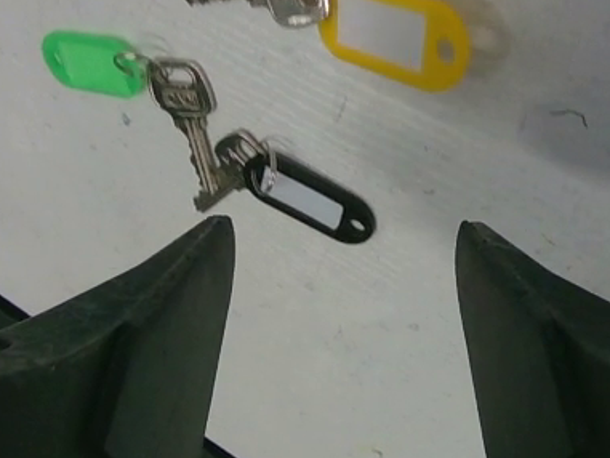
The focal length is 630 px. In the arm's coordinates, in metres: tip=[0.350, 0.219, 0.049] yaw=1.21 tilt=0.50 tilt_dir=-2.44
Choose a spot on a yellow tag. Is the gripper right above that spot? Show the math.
Yellow tag: at (401, 32)
Going straight down, the gripper lands at: (411, 134)
Offset right in the image ≈ -0.003 m
Offset up in the image ≈ 0.034 m
Image right, in the arm's axes = (cos(yaw), sin(yaw)) = (cos(1.21), sin(1.21)) = (0.353, 0.936)
Image up, in the arm's axes = (-sin(yaw), cos(yaw)) = (-0.936, 0.353)
Move = offset right × image right + offset up × image up = -0.003 × (0.353, 0.936) + 0.034 × (-0.936, 0.353) = (-0.033, 0.009) m
New position = tip + move = (0.350, 0.219) + (-0.033, 0.009) = (0.317, 0.228) m
Distance to move = √((-0.033)² + 0.009²) = 0.034 m
Lined up (within 0.02 m)? 0.034 ≥ 0.02, so no
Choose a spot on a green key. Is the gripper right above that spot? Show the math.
Green key: at (88, 63)
Going straight down, the gripper lands at: (411, 134)
Offset right in the image ≈ -0.121 m
Offset up in the image ≈ -0.005 m (as if seen from straight overhead; perspective puts the point's pixel above the landing spot)
Image right, in the arm's axes = (cos(yaw), sin(yaw)) = (cos(1.21), sin(1.21)) = (0.353, 0.936)
Image up, in the arm's axes = (-sin(yaw), cos(yaw)) = (-0.936, 0.353)
Move = offset right × image right + offset up × image up = -0.121 × (0.353, 0.936) + (-0.005) × (-0.936, 0.353) = (-0.038, -0.115) m
New position = tip + move = (0.350, 0.219) + (-0.038, -0.115) = (0.312, 0.104) m
Distance to move = √((-0.038)² + (-0.115)²) = 0.121 m
Lined up (within 0.02 m)? 0.121 ≥ 0.02, so no
